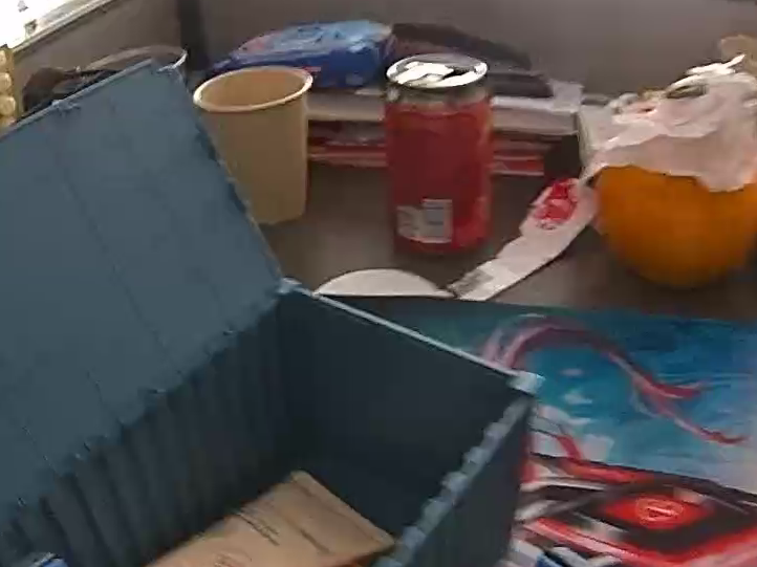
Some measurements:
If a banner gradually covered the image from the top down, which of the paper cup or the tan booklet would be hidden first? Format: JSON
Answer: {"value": "the paper cup"}
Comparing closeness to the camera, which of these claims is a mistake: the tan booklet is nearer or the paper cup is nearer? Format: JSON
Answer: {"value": "the paper cup is nearer"}
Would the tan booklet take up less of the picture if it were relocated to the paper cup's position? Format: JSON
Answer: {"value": "yes"}
